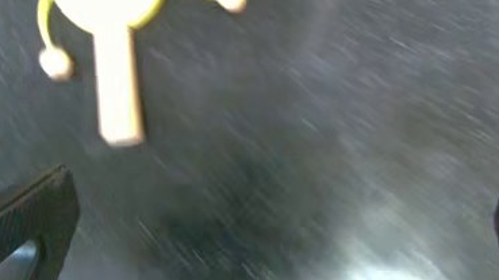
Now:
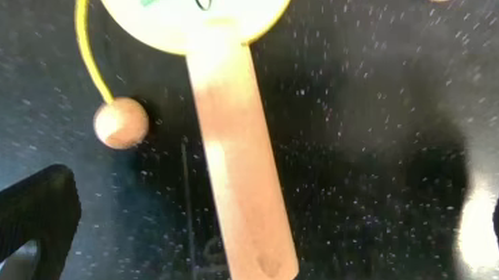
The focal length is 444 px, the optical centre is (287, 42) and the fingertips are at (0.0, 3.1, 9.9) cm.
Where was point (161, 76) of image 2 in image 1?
[80, 49]
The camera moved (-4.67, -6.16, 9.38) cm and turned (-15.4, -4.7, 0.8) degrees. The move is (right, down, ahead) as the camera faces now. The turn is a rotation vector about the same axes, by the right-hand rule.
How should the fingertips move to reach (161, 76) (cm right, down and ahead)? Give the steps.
Match in image 1: (80, 49)
Lens distortion: small
Corrected for the turn = (80, 49) rotated by (15.4, 4.7, -0.8) degrees = (117, -68)
Shift in y = -68 - 76 = -144 px
Pixels from centre = -68 - 42 = -110 px
Depth = (focal length * move down - pixels from centre * move ahead) / shift = (444 * (-6.16) - (-110) * 9.38) / (-144) = (-2735.04 - (-1031.8)) / (-144) = -1703.24 / (-144) = 11.8 cm
Right of the camera = (x - centre x) * depth / focal length = (161 - 287) * 11.8 / 444 = -3.3 cm
Down from the camera = (y - centre y) * depth / focal length = (76 - 42) * 11.8 / 444 = 0.9 cm
From the fingertips = (right, down, depth) - fingertips = (-3.3, 0.9, 11.8) - (0.0, 3.1, 9.9) = (-3.3, -2.2, 1.9) cm
Is that point where the fingertips would close? no
